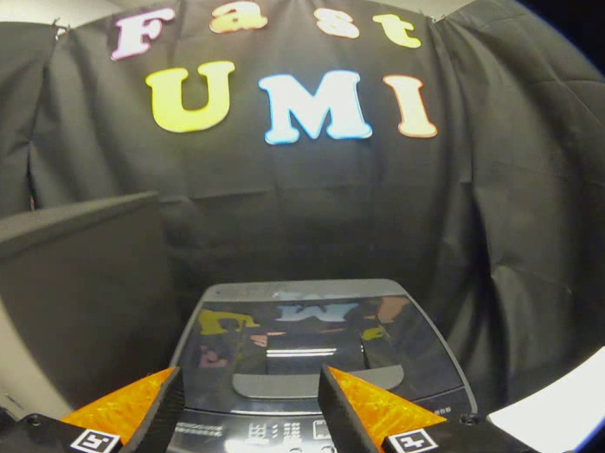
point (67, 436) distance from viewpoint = 3.9 centimetres
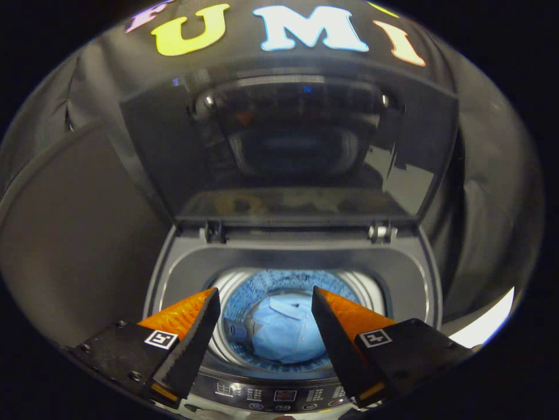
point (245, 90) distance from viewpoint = 12.2 centimetres
